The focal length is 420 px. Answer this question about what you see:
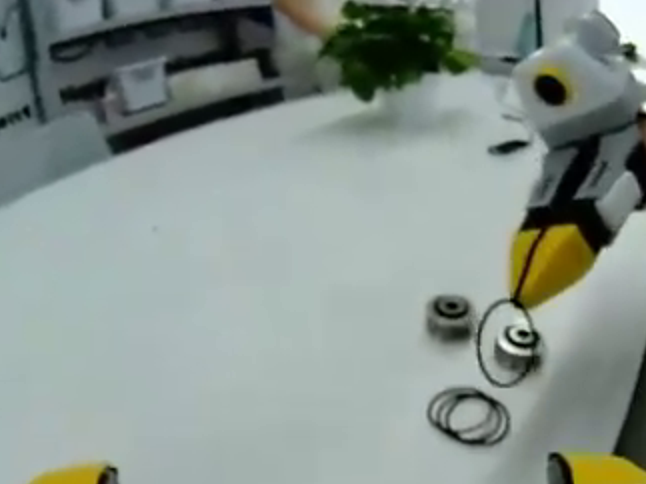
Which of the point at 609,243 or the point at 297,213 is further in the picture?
the point at 297,213

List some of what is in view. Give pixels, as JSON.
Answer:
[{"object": "rings", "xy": [469, 413]}]

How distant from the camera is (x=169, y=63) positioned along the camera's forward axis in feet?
8.269

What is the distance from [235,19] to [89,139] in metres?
2.035

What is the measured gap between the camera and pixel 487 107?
114.9cm

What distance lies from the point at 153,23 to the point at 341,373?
2718mm

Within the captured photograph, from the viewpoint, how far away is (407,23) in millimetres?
825

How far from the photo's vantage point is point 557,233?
0.201 metres

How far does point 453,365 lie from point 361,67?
2.474 feet

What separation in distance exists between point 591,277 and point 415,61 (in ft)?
2.057

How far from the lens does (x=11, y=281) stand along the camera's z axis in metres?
0.492

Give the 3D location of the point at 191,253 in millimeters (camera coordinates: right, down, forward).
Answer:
(-162, 12, 504)

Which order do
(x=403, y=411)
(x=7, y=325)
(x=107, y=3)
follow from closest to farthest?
(x=403, y=411) → (x=7, y=325) → (x=107, y=3)

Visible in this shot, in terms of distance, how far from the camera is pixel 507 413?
25.4cm

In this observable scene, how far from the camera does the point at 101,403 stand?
0.958 ft

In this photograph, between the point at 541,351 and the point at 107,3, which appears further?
the point at 107,3

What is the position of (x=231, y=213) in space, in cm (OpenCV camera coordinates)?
(-13.1, -4.2, 59.8)

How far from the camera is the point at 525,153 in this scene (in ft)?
2.433
